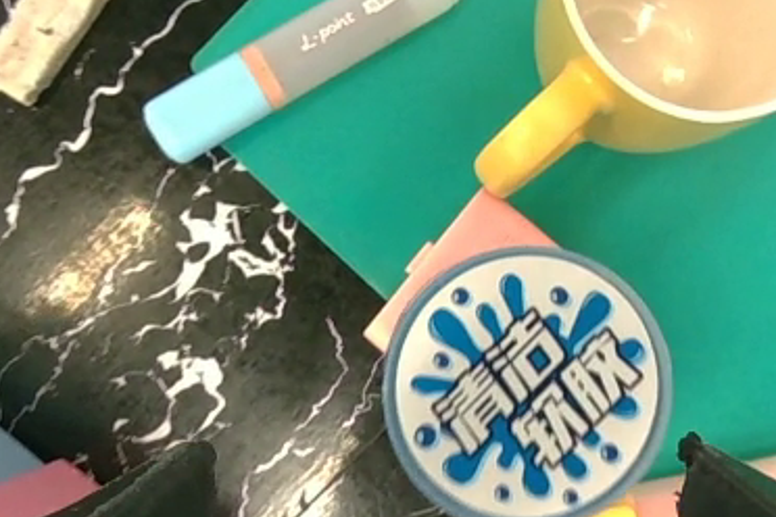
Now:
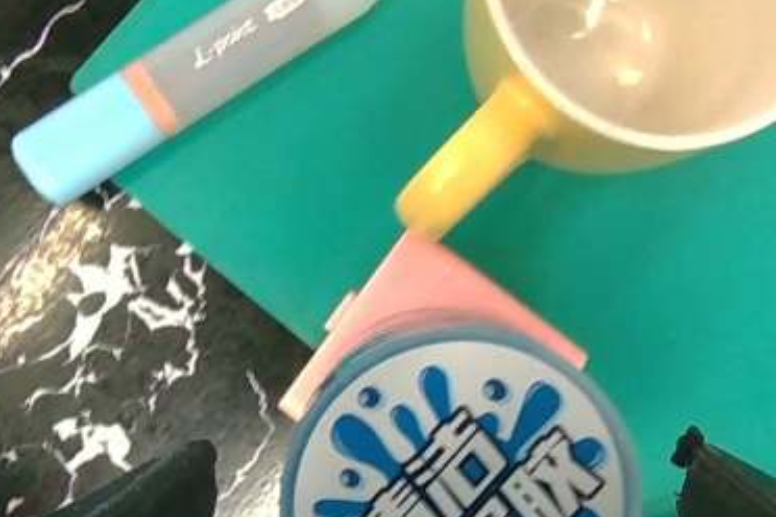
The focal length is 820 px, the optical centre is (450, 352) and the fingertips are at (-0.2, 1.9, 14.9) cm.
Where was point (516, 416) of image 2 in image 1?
[574, 318]
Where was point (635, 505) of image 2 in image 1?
[666, 394]
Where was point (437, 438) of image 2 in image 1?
[511, 332]
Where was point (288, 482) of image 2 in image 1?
[393, 362]
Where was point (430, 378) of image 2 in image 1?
[509, 283]
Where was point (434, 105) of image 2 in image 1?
[503, 90]
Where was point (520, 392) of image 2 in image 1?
[578, 298]
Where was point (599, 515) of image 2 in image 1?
[637, 403]
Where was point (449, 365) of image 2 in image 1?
[524, 274]
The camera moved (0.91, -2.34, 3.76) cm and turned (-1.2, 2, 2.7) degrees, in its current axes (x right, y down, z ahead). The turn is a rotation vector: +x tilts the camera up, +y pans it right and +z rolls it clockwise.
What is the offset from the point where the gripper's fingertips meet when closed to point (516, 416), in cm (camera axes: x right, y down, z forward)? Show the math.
Match in image 1: (574, 318)
Lens distortion: small
With the camera's turn undone = (574, 318) rotated by (1.2, -2, -2.7) degrees = (543, 296)
Parallax in y = 296 - 416 = -120 px
Pixels from centre = 296 - 352 = -56 px
Depth = (focal length × move down - pixels from centre × move ahead) / parallax = (820 × (-2.34) - (-56) × 3.76) / (-120) = (-1918.8 - (-210.56)) / (-120) = -1708.24 / (-120) = 14.2 cm
Right of the camera = (x - centre x) × depth / focal length = (516 - 450) × 14.2 / 820 = 1.1 cm
Down from the camera = (y - centre y) × depth / focal length = (416 - 352) × 14.2 / 820 = 1.1 cm
From the fingertips = (right, down, depth) - fingertips = (1.1, 1.1, 14.2) - (-0.2, 1.9, 14.9) = (1.3, -0.8, -0.7) cm
Would closing now pinch that exact spot? maybe
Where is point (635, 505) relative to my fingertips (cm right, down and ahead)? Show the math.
Match in image 1: (666, 394)
Lens distortion: small
With the camera's turn undone = (666, 394) rotated by (1.2, -2, -2.7) degrees = (637, 367)
Parallax in y = 367 - 505 = -138 px
Pixels from centre = 367 - 352 = 15 px
Depth = (focal length × move down - pixels from centre × move ahead) / parallax = (820 × (-2.34) - 15 × 3.76) / (-138) = (-1918.8 - 56.4) / (-138) = -1975.2 / (-138) = 14.3 cm
Right of the camera = (x - centre x) × depth / focal length = (635 - 450) × 14.3 / 820 = 3.2 cm
Down from the camera = (y - centre y) × depth / focal length = (505 - 352) × 14.3 / 820 = 2.7 cm
From the fingertips = (right, down, depth) - fingertips = (3.2, 2.7, 14.3) - (-0.2, 1.9, 14.9) = (3.4, 0.8, -0.6) cm
Would closing now pinch that exact spot? maybe
